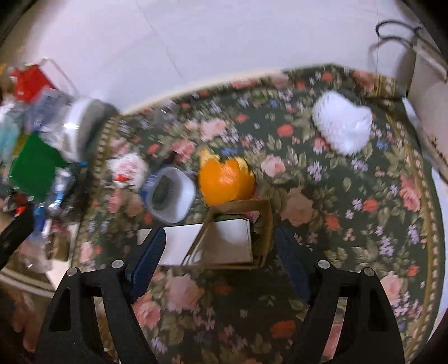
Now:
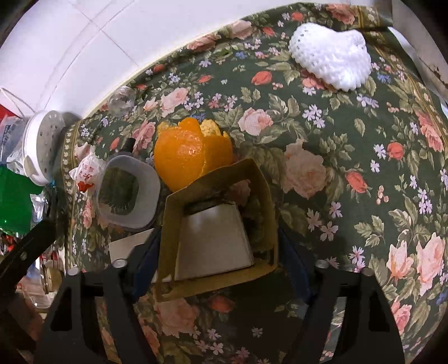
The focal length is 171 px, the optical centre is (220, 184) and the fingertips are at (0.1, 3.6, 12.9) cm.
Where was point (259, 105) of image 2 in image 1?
[278, 154]
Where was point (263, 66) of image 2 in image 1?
[288, 120]
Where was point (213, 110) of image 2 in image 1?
[244, 149]
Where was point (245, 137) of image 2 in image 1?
[263, 176]
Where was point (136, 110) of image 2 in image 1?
[179, 126]
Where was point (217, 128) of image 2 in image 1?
[246, 165]
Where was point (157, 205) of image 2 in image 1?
[189, 210]
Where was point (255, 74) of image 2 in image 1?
[281, 125]
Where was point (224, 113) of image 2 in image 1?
[252, 153]
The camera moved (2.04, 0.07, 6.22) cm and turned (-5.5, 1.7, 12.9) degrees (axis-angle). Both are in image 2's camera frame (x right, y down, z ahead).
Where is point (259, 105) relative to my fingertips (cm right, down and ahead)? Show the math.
Match in image 1: (278, 154)
Lens distortion: too large to triangulate
Depth by eye ≈ 15.3 cm
Right of the camera ≈ 3.9 cm
Down from the camera ≈ -7.8 cm
From the fingertips = (right, down, depth) − fingertips = (3.9, -7.8, 15.3) − (0.1, 3.6, 12.9) = (3.8, -11.4, 2.4) cm
Between the fingers? no
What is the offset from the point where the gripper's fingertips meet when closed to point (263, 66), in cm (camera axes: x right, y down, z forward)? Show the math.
Match in image 1: (288, 120)
Lens distortion: too large to triangulate
Depth by eye ≈ 16.9 cm
Right of the camera ≈ 5.3 cm
Down from the camera ≈ -14.4 cm
From the fingertips = (right, down, depth) − fingertips = (5.3, -14.4, 16.9) − (0.1, 3.6, 12.9) = (5.2, -18.0, 4.0) cm
Between the fingers? no
